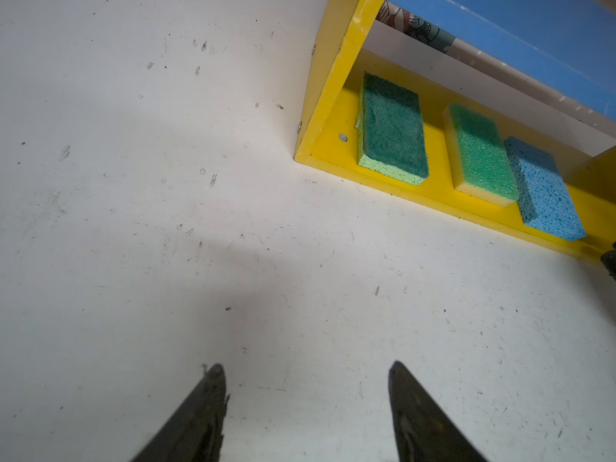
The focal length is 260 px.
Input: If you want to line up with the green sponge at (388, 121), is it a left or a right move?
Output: right
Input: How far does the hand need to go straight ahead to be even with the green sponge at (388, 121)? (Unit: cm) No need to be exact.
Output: 22
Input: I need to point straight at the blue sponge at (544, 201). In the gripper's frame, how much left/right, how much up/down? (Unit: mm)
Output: right: 280 and down: 25
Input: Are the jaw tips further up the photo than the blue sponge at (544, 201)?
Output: no
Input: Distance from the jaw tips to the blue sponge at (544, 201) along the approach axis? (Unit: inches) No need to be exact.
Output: 9
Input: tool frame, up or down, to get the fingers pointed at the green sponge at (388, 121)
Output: up
